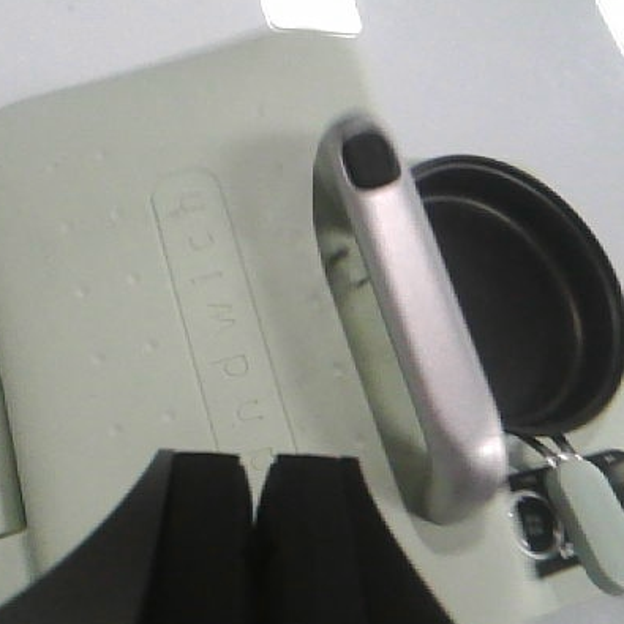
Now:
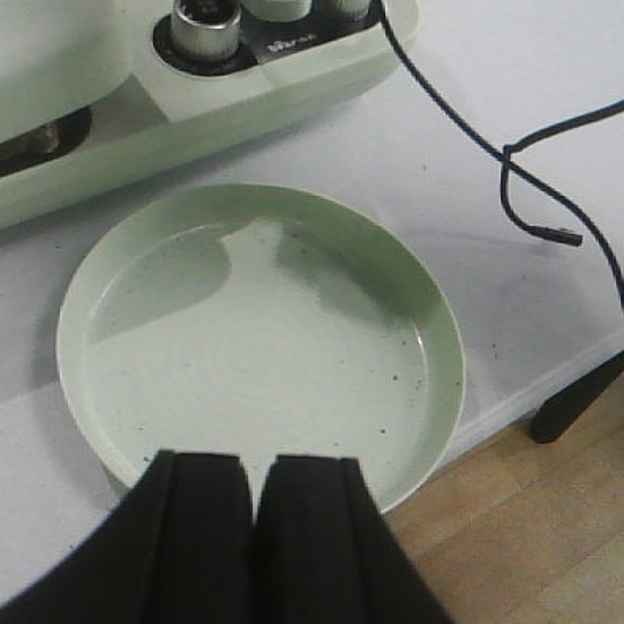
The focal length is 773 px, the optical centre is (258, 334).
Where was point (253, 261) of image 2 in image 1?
out of view
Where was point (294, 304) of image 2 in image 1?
out of view
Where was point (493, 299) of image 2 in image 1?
out of view
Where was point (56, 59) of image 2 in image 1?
out of view
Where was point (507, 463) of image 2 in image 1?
out of view
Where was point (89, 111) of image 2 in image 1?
hidden
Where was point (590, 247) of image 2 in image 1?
out of view
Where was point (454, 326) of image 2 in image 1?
out of view
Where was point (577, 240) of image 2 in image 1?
out of view
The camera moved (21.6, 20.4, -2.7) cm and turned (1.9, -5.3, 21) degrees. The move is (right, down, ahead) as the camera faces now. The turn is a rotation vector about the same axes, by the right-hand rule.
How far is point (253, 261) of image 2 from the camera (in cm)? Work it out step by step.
Same point in image 1: out of view, so can't triangulate
Estimated depth ≈ 39.1 cm
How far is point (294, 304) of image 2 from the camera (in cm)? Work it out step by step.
Same point in image 1: out of view, so can't triangulate
Estimated depth ≈ 38.2 cm
